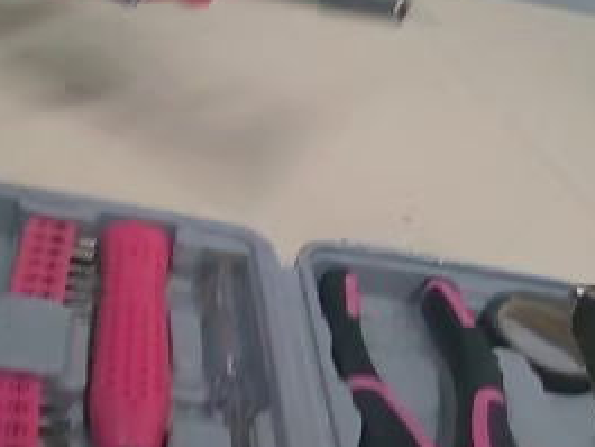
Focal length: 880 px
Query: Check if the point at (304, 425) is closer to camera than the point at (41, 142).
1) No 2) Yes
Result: 2) Yes
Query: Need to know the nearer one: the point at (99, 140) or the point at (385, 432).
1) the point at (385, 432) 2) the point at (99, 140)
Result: 1) the point at (385, 432)
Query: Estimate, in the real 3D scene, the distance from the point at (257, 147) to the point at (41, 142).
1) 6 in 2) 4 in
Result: 2) 4 in
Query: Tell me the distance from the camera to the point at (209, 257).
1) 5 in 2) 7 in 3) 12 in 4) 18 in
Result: 3) 12 in
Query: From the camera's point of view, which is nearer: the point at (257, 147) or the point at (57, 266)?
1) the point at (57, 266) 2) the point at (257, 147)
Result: 1) the point at (57, 266)
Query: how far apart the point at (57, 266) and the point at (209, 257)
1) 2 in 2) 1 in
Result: 1) 2 in
